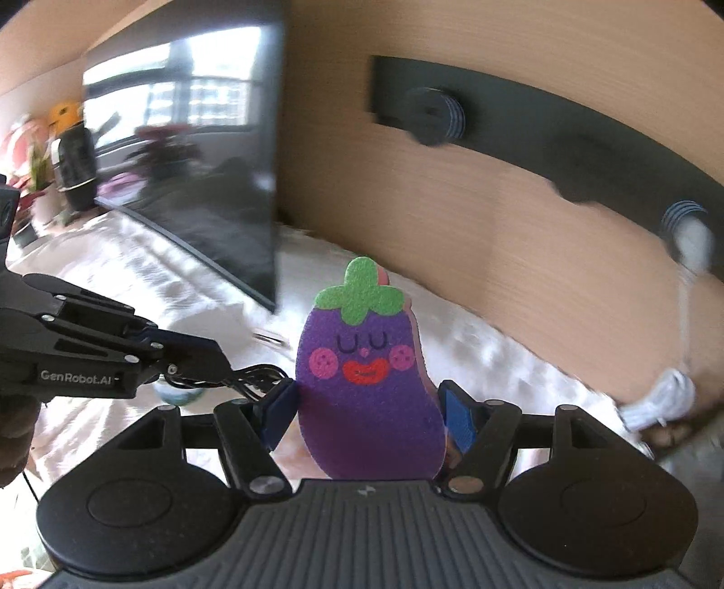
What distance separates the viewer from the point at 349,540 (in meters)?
0.043

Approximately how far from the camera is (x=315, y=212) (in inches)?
19.78

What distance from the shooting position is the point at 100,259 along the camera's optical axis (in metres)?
0.524

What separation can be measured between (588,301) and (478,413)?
0.324 m

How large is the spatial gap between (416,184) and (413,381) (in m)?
0.321

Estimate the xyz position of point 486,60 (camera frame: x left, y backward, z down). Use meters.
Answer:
(-0.113, -0.249, -0.245)

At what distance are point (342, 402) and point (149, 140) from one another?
1.925ft

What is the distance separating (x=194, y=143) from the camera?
37.9 centimetres

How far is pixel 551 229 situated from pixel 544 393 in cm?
21.6

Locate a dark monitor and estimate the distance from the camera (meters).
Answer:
(195,150), 0.386 meters

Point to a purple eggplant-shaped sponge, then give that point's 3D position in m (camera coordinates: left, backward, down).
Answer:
(367, 381), at (0.001, -0.125, 0.025)

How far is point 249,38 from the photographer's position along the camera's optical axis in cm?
25.4

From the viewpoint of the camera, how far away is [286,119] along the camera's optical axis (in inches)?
16.97

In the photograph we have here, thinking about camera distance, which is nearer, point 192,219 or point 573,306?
point 573,306

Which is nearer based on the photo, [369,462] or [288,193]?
[369,462]

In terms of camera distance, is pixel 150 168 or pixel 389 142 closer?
pixel 389 142

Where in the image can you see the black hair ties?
[260,378]

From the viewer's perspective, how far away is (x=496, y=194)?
1.105 ft

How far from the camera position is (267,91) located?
0.279m

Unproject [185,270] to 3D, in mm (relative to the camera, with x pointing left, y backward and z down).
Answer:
(323, -529, -74)
